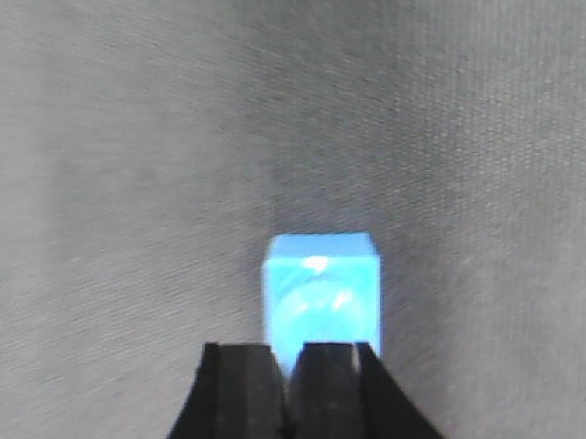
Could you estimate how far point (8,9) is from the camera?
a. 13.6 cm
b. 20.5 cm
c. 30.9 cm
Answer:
b
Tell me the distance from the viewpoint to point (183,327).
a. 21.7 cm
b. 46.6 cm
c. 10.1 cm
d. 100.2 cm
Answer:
a
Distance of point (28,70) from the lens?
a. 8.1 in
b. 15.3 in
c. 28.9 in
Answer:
a
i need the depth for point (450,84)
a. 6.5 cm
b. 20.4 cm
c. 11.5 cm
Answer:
b
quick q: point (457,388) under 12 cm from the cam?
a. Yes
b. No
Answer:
b
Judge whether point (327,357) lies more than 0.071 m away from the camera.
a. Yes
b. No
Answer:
a
